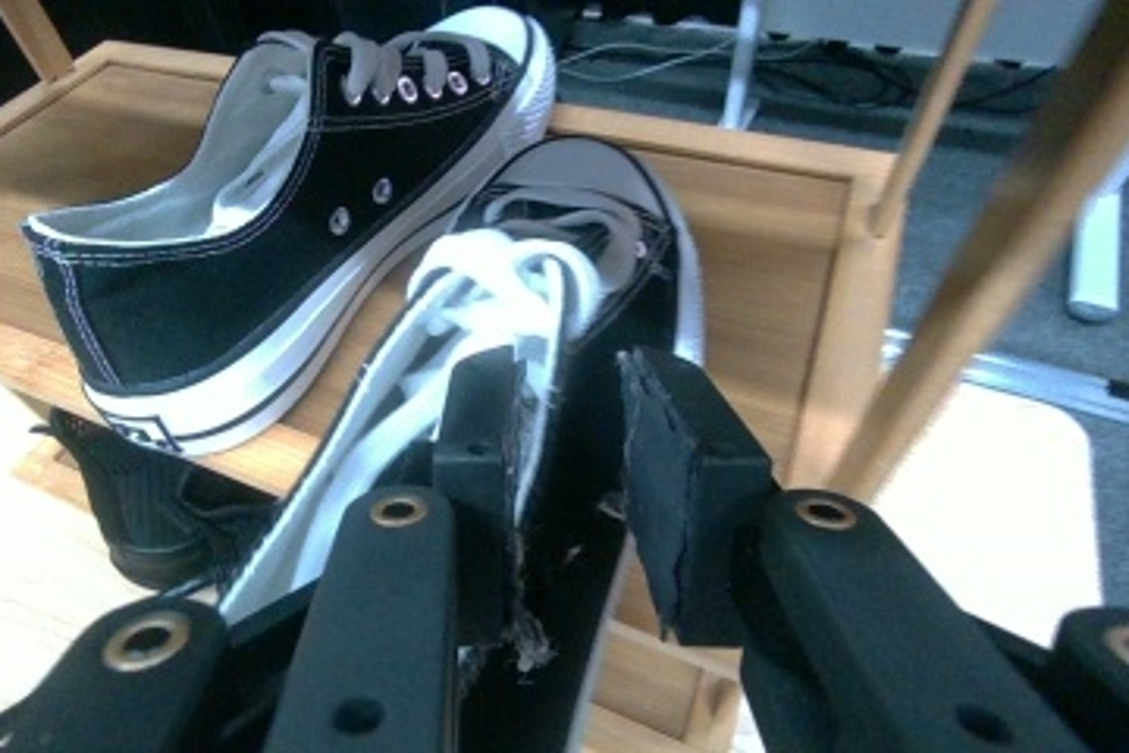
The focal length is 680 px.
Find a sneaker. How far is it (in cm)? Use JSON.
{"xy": [211, 274], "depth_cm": 18.7}
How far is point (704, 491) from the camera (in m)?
0.075
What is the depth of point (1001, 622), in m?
0.342
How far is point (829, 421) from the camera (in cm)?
20.4
